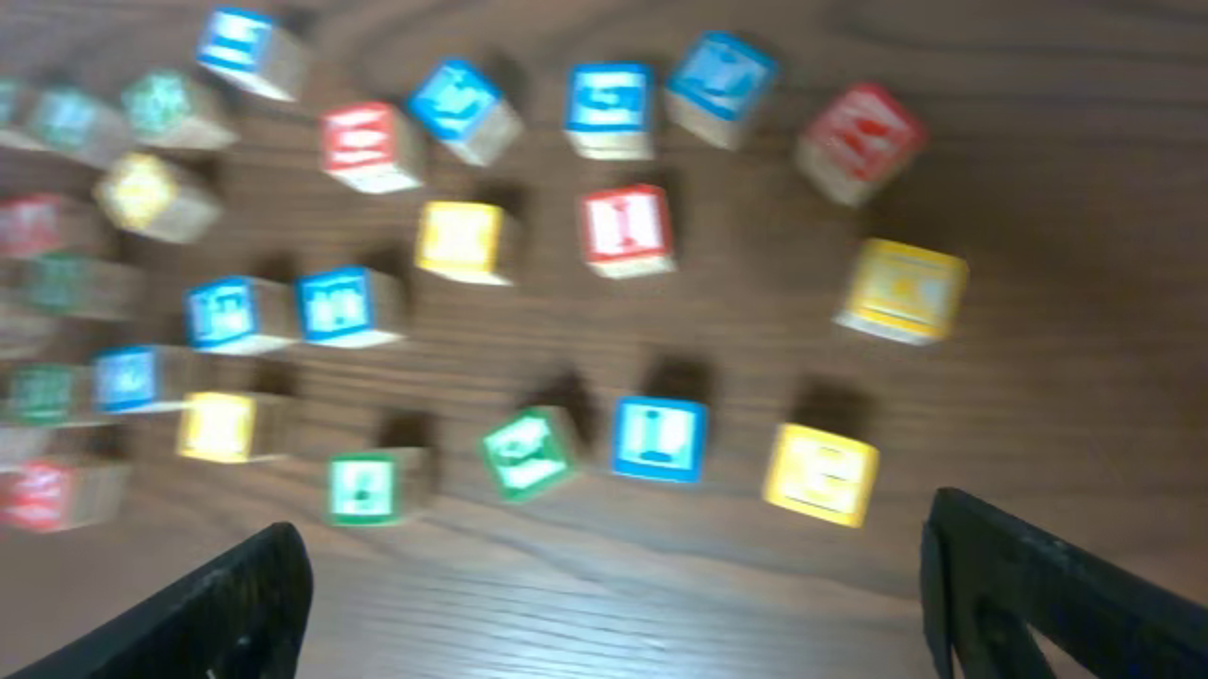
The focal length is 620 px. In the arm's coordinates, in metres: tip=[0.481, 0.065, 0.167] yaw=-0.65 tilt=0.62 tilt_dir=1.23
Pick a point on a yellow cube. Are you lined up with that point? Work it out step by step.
Yellow cube: pixel (823, 464)
Going straight down, the gripper lands at: (685, 482)
Gap right in the image ≈ 0.053 m
Gap up in the image ≈ 0.010 m
Image right, in the arm's axes = (cos(yaw), sin(yaw)) = (cos(-0.65), sin(-0.65)) = (0.796, -0.605)
Image up, in the arm's axes = (-sin(yaw), cos(yaw)) = (0.605, 0.796)
Move = gap right · image right + gap up · image up = 0.053 · (0.796, -0.605) + 0.010 · (0.605, 0.796) = (0.048, -0.024) m
New position = tip + move = (0.481, 0.065) + (0.048, -0.024) = (0.529, 0.041) m
Length of the move = √(0.048² + (-0.024)²) = 0.054 m
Lined up (within 0.02 m)? 0.054 ≥ 0.02, so no
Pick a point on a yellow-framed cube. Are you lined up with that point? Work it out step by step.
Yellow-framed cube: pixel (463, 251)
Going straight down, the gripper lands at: (685, 482)
Gap right in the image ≈ -0.089 m
Gap up in the image ≈ 0.097 m
Image right, in the arm's axes = (cos(yaw), sin(yaw)) = (cos(-0.65), sin(-0.65)) = (0.796, -0.605)
Image up, in the arm's axes = (-sin(yaw), cos(yaw)) = (0.605, 0.796)
Move = gap right · image right + gap up · image up = -0.089 · (0.796, -0.605) + 0.097 · (0.605, 0.796) = (-0.012, 0.131) m
New position = tip + move = (0.481, 0.065) + (-0.012, 0.131) = (0.469, 0.196) m
Length of the move = √((-0.012)² + 0.131²) = 0.132 m
Lined up (within 0.02 m)? 0.132 ≥ 0.02, so no
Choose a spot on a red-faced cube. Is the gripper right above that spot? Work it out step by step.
Red-faced cube: pixel (627, 219)
Going straight down, the gripper lands at: (685, 482)
Gap right in the image ≈ -0.018 m
Gap up in the image ≈ 0.105 m
Image right, in the arm's axes = (cos(yaw), sin(yaw)) = (cos(-0.65), sin(-0.65)) = (0.796, -0.605)
Image up, in the arm's axes = (-sin(yaw), cos(yaw)) = (0.605, 0.796)
Move = gap right · image right + gap up · image up = -0.018 · (0.796, -0.605) + 0.105 · (0.605, 0.796) = (0.049, 0.094) m
New position = tip + move = (0.481, 0.065) + (0.049, 0.094) = (0.530, 0.159) m
Length of the move = √(0.049² + 0.094²) = 0.106 m
Lined up (within 0.02 m)? 0.106 ≥ 0.02, so no
